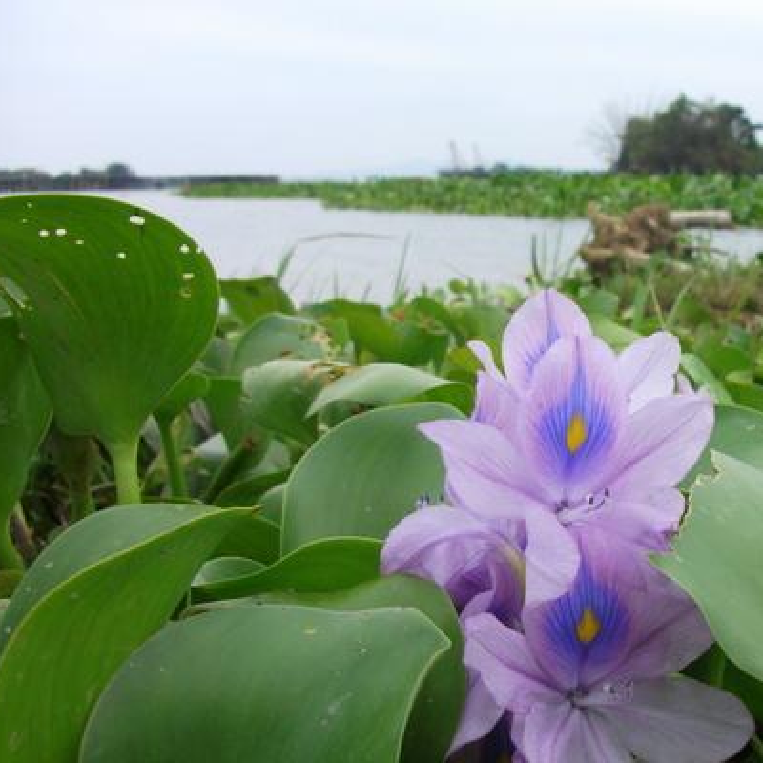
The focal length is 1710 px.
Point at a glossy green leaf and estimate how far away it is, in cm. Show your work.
Pixel: (300, 571)
Opposite edges: (195, 590), (378, 556)
Apparent size = √((378 − 195)² + (590 − 556)²) = 186 px
Real size ≈ 5.4 cm
Distance = focal length × real size / apparent size = 1710 × 5.4 / 186 = 49.6 cm
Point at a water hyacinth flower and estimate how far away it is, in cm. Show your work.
Pixel: (559, 451)
Opposite edges: (384, 569), (678, 351)
Apparent size = √((678 − 384)² + (569 − 351)²) = 366 px
Real size ≈ 10.2 cm
Distance = focal length × real size / apparent size = 1710 × 10.2 / 366 = 47.7 cm
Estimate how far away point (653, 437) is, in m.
0.483
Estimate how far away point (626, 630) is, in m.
0.477
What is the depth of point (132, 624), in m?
0.441
